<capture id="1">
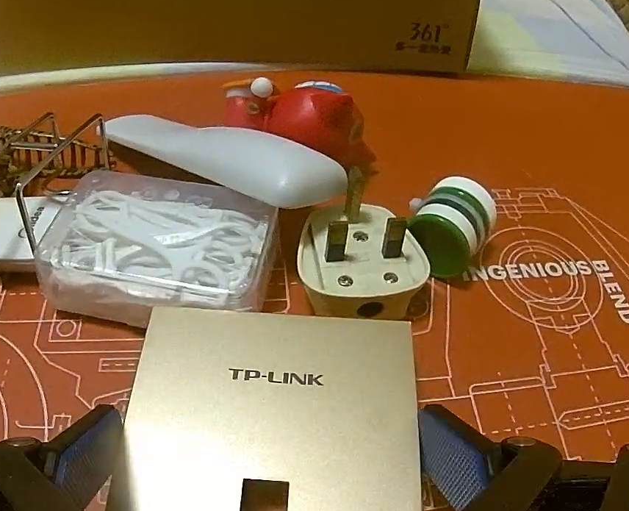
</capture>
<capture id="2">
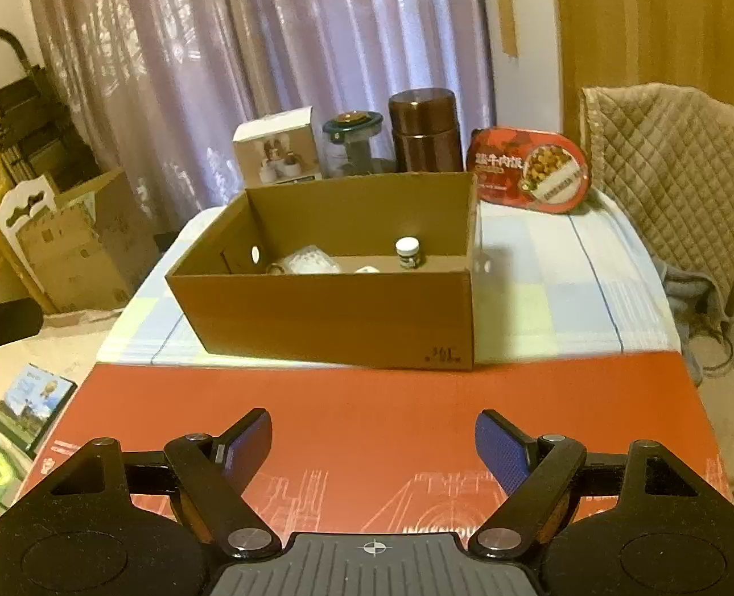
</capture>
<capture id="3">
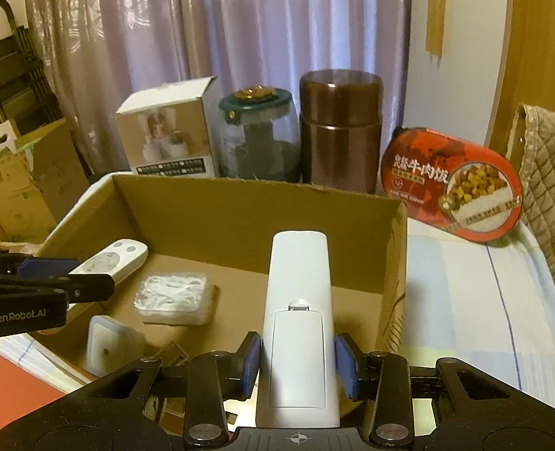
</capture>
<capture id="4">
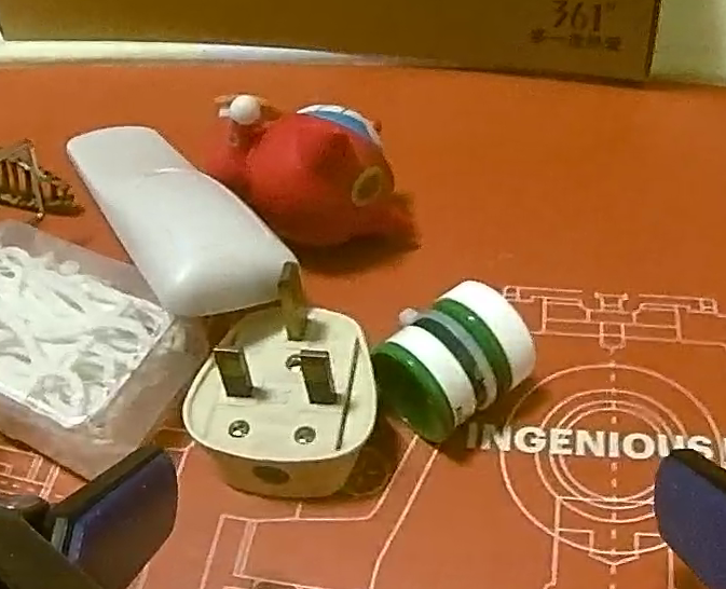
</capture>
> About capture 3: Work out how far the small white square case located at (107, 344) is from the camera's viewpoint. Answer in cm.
25.7
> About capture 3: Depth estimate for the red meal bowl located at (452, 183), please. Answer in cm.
37.5
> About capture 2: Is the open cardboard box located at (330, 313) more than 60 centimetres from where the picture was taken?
no
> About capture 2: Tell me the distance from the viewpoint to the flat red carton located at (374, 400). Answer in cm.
42.2
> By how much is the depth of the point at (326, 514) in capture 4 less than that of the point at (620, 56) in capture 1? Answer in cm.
21.5
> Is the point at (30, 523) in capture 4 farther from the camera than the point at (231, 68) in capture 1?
no
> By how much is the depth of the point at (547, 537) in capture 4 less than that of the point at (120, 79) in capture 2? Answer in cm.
122.6
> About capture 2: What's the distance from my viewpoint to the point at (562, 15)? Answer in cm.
53.4
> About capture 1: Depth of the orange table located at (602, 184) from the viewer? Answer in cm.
28.0
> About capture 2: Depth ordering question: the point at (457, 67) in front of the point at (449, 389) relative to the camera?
no
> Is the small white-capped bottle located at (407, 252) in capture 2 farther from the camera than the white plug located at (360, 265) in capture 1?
yes
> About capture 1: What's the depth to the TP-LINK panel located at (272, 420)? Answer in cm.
13.3
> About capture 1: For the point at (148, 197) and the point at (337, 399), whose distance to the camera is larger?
point at (148, 197)
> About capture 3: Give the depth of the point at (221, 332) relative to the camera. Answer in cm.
31.8
